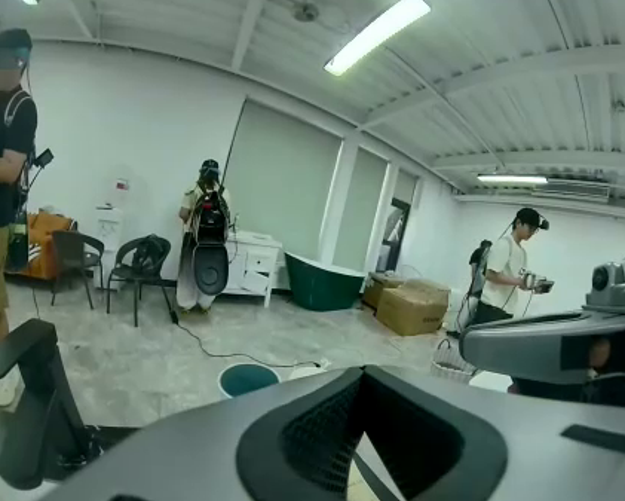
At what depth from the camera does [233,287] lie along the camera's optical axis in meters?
2.466

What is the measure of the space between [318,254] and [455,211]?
11.750 feet

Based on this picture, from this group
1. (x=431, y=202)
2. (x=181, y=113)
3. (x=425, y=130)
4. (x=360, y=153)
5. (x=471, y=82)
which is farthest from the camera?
(x=431, y=202)

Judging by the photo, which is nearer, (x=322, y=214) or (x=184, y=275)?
(x=184, y=275)

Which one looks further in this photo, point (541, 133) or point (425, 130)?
point (425, 130)

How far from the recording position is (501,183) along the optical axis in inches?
137.06

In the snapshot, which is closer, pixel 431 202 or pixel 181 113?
pixel 181 113

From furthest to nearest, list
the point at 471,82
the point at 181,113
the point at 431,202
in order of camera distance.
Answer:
1. the point at 431,202
2. the point at 181,113
3. the point at 471,82

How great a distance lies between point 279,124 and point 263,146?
1.333ft

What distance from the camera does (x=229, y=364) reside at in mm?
1507

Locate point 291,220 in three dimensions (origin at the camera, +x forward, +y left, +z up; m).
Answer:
(3.261, 0.304, 0.429)

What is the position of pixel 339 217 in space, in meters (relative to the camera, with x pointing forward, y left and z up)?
(3.434, -0.405, 0.510)

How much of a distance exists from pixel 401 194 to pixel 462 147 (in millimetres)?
1440

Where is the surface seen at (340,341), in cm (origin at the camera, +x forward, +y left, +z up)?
(214.7, -26.5, -91.7)

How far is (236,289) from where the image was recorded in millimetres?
2480

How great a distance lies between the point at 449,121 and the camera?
7.887 ft

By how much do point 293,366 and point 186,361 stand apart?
78.0 cm

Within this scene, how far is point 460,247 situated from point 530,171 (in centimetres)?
224.3

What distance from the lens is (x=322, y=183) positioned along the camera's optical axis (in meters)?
3.354

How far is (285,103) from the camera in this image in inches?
112.51

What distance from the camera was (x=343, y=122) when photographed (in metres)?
3.219

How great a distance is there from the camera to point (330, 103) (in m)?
2.792

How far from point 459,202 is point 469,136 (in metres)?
2.424
